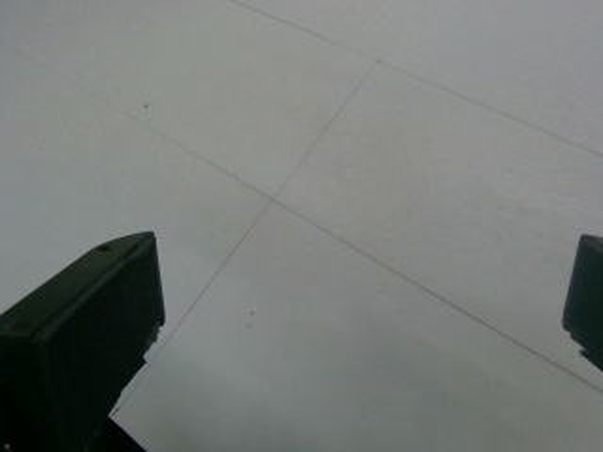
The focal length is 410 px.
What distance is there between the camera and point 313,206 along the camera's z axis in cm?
18.4

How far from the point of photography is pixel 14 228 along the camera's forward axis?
202 millimetres

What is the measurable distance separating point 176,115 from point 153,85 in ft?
0.086

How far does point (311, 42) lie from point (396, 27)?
46mm

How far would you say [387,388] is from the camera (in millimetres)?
152

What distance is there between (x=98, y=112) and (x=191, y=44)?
6.2cm

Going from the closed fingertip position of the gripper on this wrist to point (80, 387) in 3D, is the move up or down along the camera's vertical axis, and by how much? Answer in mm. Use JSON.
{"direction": "down", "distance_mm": 18}

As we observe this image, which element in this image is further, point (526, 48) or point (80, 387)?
point (526, 48)

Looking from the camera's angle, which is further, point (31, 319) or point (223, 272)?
point (223, 272)

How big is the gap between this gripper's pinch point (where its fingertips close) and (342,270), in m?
0.061

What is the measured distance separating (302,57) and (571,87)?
13.4cm

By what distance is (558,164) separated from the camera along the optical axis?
174 millimetres

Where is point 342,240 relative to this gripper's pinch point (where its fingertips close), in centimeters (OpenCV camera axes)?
(0.3, 0.0, 6.4)

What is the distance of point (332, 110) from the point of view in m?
0.202

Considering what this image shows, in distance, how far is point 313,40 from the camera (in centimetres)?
22.1

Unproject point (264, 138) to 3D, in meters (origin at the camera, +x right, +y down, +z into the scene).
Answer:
(-0.018, -0.043, 0.201)

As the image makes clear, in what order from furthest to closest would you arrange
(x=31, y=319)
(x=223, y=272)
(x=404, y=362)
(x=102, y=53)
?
(x=102, y=53) > (x=223, y=272) > (x=404, y=362) > (x=31, y=319)

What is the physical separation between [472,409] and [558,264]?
2.65 inches

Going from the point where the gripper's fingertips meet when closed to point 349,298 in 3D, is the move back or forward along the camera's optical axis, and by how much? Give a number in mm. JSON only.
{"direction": "forward", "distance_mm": 55}

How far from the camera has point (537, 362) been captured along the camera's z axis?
147 mm

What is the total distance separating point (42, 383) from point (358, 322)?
12.1 cm

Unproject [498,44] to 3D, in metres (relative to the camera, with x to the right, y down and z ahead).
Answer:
(0.101, -0.093, 0.203)

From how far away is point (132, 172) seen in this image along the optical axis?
205 millimetres

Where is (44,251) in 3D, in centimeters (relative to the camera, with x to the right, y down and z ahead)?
(-11.8, 1.2, 19.5)

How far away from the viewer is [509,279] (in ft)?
0.524

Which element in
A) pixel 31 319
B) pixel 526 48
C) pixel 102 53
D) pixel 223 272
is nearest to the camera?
pixel 31 319

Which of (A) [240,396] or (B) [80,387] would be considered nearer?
(B) [80,387]
